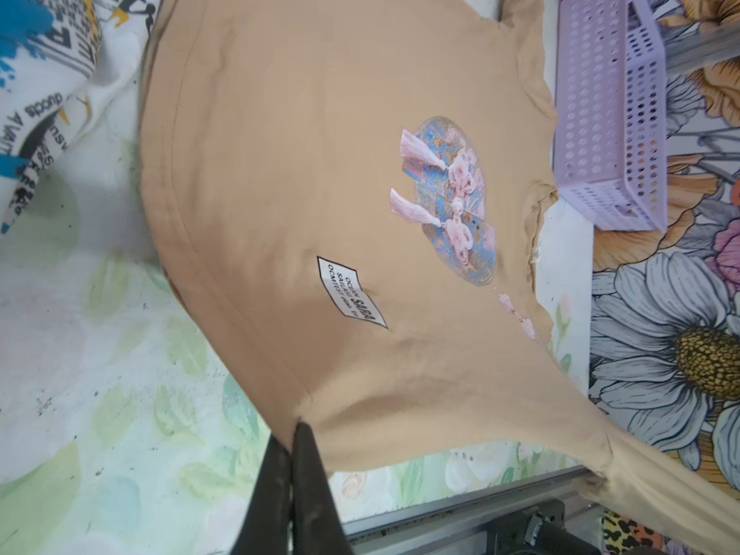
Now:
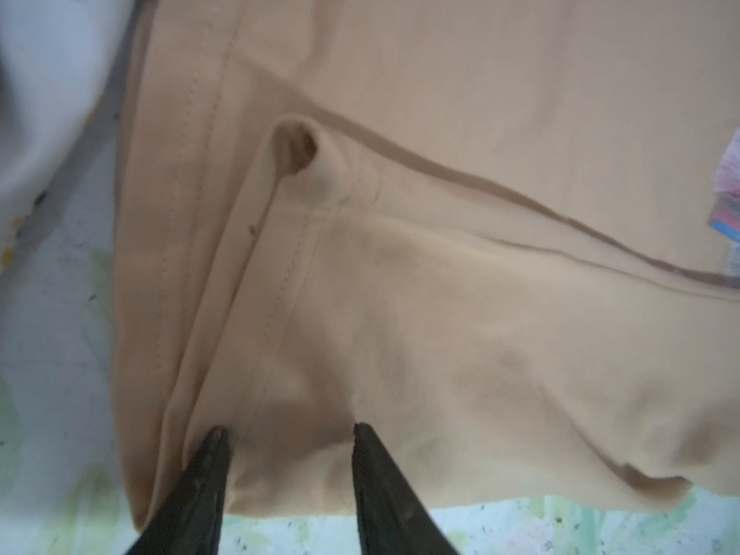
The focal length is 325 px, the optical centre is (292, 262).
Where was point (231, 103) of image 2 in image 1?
[185, 83]
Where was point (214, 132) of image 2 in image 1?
[178, 94]
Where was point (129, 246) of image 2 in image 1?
[139, 137]
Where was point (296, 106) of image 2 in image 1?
[213, 89]
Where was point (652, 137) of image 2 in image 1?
[365, 128]
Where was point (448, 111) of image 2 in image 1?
[277, 102]
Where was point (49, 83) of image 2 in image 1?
[122, 59]
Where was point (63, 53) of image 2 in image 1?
[128, 50]
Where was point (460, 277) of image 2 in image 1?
[290, 172]
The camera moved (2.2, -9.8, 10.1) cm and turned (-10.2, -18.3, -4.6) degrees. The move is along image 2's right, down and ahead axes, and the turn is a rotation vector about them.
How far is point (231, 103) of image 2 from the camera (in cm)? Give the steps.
Same point in image 1: (185, 83)
Lens distortion: small, but non-square pixels can throw off triangulation
Depth by eye ≈ 8.1 cm
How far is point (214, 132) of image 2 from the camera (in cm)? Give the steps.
Same point in image 1: (178, 94)
Lens distortion: small, but non-square pixels can throw off triangulation
Depth by eye ≈ 8.2 cm
